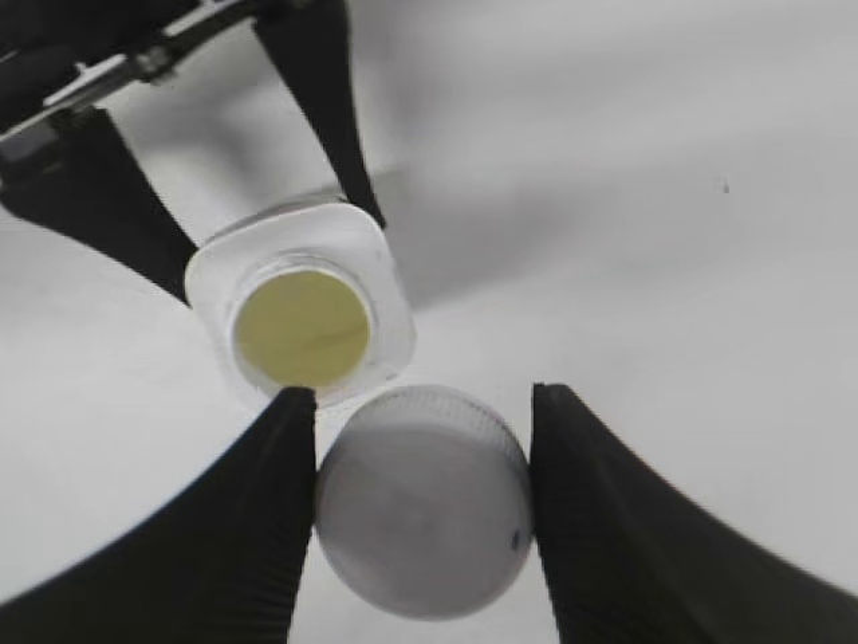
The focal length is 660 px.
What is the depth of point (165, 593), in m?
0.063
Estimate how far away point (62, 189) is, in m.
0.158
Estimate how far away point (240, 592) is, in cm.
7.3
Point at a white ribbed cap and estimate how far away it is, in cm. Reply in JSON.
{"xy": [421, 499], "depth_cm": 10.7}
